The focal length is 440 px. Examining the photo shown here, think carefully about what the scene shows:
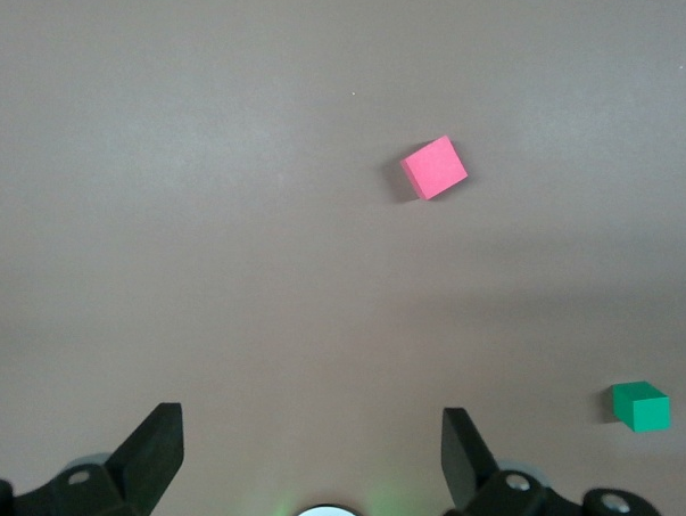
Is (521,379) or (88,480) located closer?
(88,480)

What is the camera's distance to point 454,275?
0.639 m

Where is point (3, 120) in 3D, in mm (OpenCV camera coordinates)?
(-478, -194, 617)

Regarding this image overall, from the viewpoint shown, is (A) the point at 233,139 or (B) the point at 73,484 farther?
(A) the point at 233,139

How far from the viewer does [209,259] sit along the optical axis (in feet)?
2.111

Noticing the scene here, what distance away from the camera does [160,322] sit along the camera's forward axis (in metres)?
0.661

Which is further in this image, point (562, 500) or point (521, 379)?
point (521, 379)

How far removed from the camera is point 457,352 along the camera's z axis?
65.8 cm

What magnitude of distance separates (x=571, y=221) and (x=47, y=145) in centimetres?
75.2

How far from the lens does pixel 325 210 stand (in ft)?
2.061

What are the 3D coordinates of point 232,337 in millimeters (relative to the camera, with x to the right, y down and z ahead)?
(-167, 120, 663)

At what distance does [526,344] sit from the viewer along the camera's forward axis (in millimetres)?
654

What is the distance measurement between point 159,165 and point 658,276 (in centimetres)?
73.1

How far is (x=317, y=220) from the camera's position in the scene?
63.1 cm

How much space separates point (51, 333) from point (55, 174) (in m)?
0.241

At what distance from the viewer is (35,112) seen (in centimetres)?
61.4

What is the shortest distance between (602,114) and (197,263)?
60.2 cm
